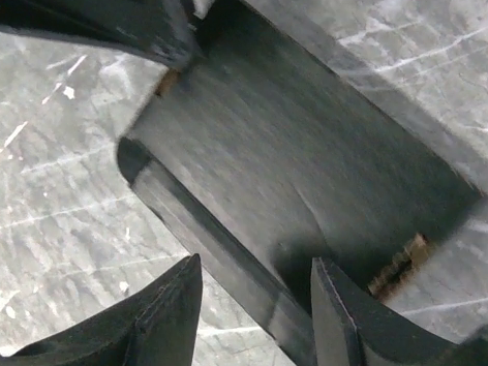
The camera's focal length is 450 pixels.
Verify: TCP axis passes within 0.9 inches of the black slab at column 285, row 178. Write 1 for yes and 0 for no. 1
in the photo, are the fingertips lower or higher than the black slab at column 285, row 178 The fingertips are lower in the photo.
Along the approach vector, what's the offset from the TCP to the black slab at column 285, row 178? Still 40 millimetres.
